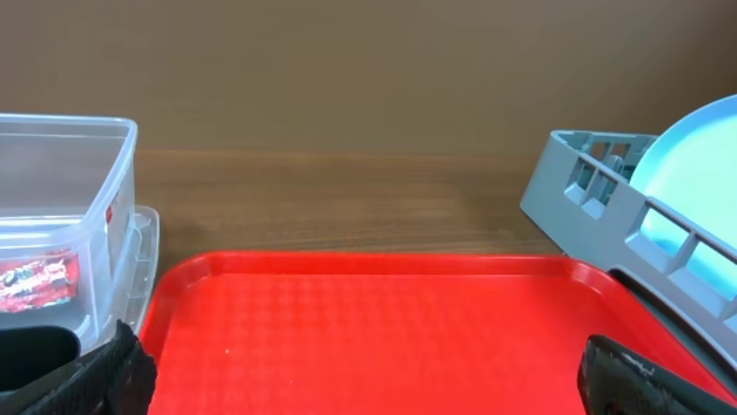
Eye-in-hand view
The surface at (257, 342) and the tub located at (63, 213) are 9.4 in apart.
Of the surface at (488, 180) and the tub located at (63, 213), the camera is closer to the tub located at (63, 213).
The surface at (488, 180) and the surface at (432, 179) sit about 3.4 in from each other.
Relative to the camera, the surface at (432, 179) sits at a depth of 24.0 in.
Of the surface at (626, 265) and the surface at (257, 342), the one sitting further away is the surface at (626, 265).
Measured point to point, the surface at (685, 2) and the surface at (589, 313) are 22.2 in apart.
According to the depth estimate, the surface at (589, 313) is 15.7 in from the camera.
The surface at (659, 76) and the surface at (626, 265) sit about 18.7 in from each other.
